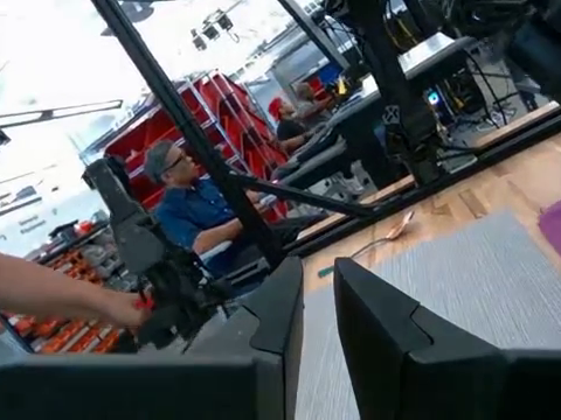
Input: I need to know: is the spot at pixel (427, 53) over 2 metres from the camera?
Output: nope
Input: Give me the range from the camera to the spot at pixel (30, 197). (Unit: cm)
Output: 384.3 centimetres
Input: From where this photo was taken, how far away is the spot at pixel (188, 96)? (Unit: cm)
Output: 260.1 centimetres
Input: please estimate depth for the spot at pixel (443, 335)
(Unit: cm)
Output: 6.3 centimetres
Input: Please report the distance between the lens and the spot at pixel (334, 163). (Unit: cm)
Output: 119.9 centimetres
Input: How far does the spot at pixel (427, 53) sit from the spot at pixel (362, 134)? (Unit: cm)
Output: 32.2 centimetres
